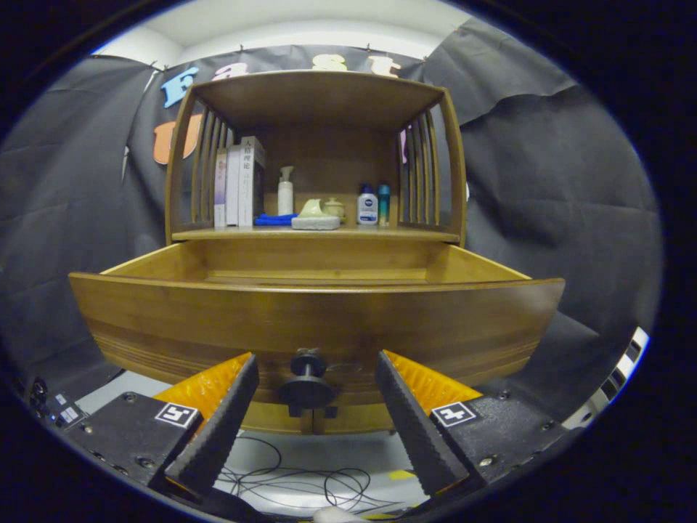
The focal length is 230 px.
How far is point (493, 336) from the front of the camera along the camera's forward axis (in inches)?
7.03

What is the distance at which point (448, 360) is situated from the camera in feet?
0.576

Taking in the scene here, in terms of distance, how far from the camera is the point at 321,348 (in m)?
0.155

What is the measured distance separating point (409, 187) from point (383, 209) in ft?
0.376

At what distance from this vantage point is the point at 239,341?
14.6 cm

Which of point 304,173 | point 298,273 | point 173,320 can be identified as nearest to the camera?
point 173,320

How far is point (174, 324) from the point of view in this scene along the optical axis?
13.6 cm

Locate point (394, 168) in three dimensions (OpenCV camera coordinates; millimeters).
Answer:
(160, -350, 710)

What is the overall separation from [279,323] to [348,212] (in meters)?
0.602

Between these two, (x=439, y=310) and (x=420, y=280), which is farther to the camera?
(x=420, y=280)

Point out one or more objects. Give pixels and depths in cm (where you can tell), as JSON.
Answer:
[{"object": "wide brown wooden drawer", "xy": [314, 319], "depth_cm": 14.9}, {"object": "white pump bottle", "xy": [285, 190], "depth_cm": 62.4}, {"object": "pale soap dish", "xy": [315, 218]}, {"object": "folded blue cloth", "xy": [274, 219], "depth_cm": 56.0}]

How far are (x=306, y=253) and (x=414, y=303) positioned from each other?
0.355 meters

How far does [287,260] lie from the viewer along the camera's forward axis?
1.572 feet

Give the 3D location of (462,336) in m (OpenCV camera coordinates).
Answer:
(0.098, 0.071, 0.171)

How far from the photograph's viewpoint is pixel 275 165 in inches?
25.71

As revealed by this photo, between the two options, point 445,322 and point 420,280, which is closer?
point 445,322

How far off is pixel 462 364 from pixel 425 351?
5.4cm

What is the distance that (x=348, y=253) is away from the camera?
0.493 m
